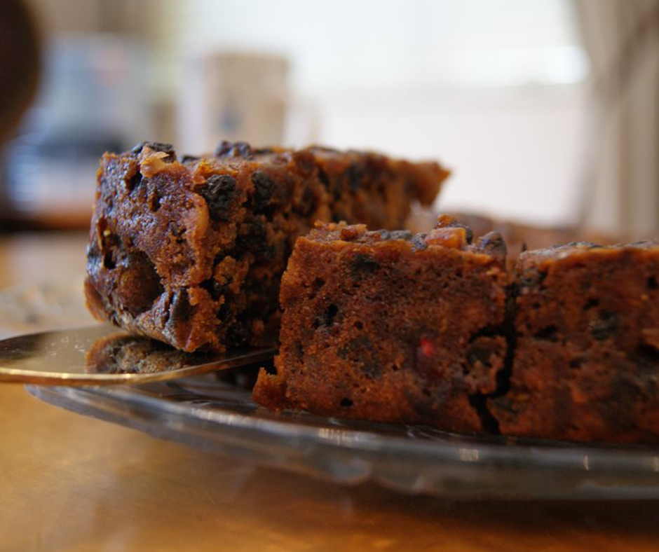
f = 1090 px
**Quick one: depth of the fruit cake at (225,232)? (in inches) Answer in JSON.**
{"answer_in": 8.6}

